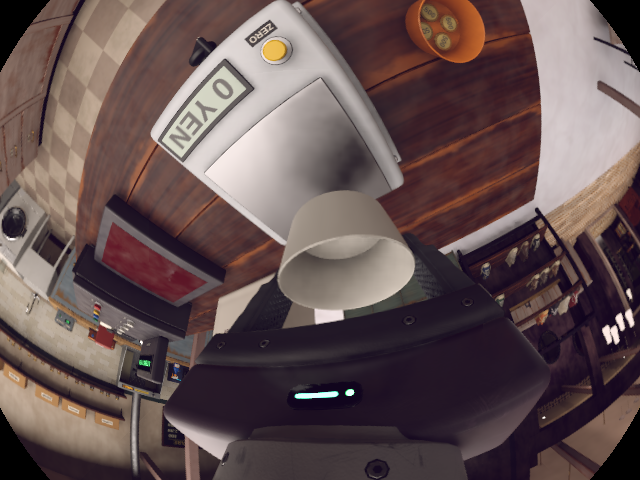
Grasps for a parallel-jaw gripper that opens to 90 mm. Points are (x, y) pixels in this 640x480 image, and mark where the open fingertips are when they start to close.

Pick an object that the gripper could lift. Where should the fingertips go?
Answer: [[269, 72], [283, 28]]

